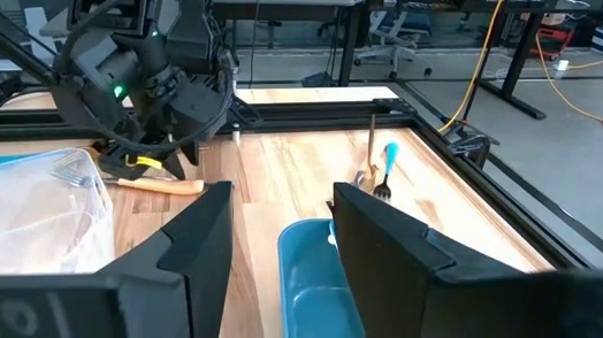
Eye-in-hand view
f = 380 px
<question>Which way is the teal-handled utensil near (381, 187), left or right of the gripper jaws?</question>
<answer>Right, judging by the image.</answer>
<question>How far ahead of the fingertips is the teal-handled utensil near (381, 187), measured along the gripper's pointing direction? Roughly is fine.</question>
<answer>34 cm along the approach axis.</answer>
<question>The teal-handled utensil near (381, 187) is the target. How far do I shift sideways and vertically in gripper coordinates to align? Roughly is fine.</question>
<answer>Move 16 cm to the right and 19 cm down.</answer>
